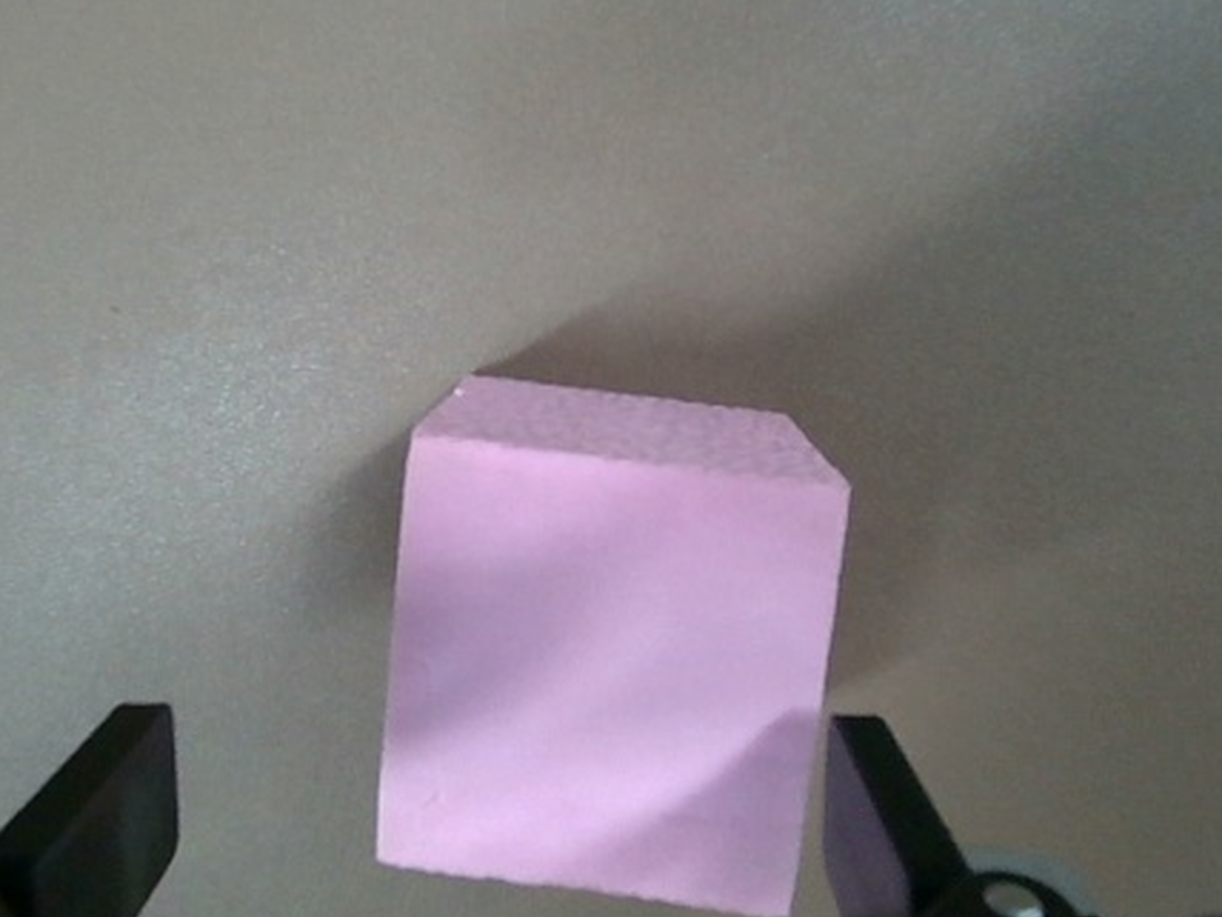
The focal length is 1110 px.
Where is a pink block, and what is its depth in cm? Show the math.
Location: (623, 561)
Edges: (394, 616), (824, 672)
Apparent size = √((824 - 394)² + (672 - 616)²) = 434 px
True size ≈ 6.0 cm
Depth = focal length · true size / apparent size = 1110 · 6.0 / 434 = 15.3 cm
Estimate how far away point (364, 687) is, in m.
0.216
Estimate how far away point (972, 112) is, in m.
0.199
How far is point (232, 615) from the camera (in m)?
0.216
